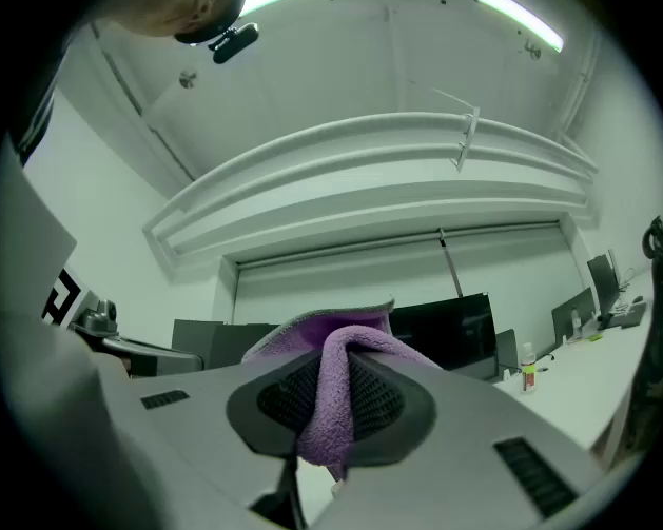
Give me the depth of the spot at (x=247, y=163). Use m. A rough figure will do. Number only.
0.79
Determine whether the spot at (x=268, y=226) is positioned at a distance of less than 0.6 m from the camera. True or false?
false
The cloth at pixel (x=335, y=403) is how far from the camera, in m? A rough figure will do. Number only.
0.09
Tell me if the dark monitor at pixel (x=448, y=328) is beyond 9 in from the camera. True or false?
true
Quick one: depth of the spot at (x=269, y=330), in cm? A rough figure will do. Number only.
64
